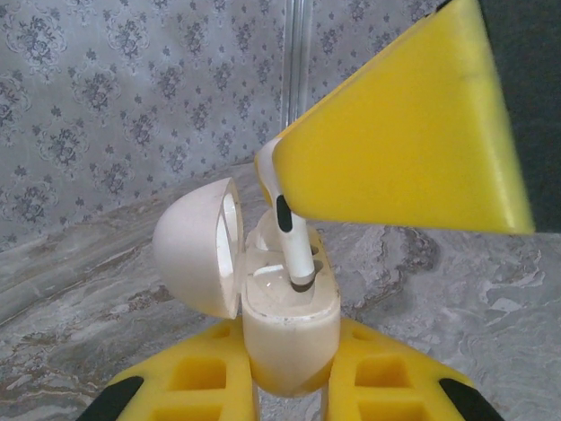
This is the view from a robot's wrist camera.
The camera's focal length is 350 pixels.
Input: Compute the depth of pixel x=119, y=361 in camera coordinates.
Output: Estimated at 298 mm.
Input: How far is pixel x=68, y=140 away from pixel x=22, y=124?
Output: My estimate is 55 mm.
Input: Let me know the depth of pixel x=68, y=140.
Output: Depth: 473 mm.
Input: Which would the camera see as farther away: pixel x=22, y=124 or pixel x=128, y=60?
Output: The farther one is pixel x=128, y=60.
Input: Please tell me the depth of pixel x=40, y=118 as seen from the camera.
Output: Roughly 439 mm from the viewpoint.
Input: What's the spatial distance between pixel x=364, y=175 and pixel x=119, y=361?
Output: Close to 314 mm.
